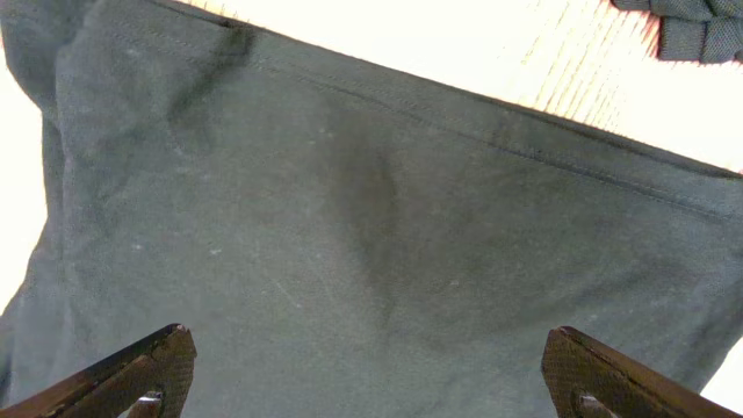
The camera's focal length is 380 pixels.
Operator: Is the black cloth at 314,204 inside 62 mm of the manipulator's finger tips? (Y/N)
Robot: N
